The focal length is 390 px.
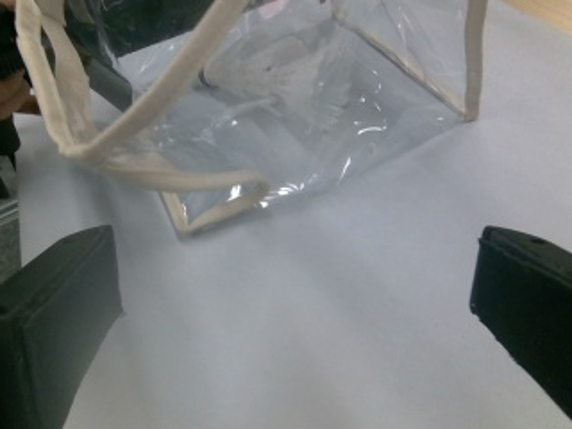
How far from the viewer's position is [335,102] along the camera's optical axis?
13.41 inches

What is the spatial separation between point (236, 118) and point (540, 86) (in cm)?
25.2

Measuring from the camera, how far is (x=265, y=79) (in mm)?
371

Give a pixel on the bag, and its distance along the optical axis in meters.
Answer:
(381, 108), 0.332 meters

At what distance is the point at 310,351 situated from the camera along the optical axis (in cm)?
21.9

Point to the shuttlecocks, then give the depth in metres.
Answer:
[301,90], 0.357 metres

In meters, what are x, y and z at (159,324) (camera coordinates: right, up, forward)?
(-0.078, -0.068, 0.234)

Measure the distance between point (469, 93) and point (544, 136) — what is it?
0.064m

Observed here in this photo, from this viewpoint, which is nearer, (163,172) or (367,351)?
(163,172)

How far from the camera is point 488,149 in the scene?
296 mm

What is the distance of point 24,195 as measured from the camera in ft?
1.016

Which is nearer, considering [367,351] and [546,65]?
[367,351]

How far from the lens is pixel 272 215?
0.276 m

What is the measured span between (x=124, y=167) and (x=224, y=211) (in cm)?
11.4

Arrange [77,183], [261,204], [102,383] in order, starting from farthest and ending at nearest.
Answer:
[77,183] → [261,204] → [102,383]

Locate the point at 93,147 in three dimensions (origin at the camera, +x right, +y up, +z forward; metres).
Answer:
(-0.071, 0.025, 0.138)

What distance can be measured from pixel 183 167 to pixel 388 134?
16.6 cm

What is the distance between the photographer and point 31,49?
0.537 ft

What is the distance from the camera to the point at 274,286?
24.4cm
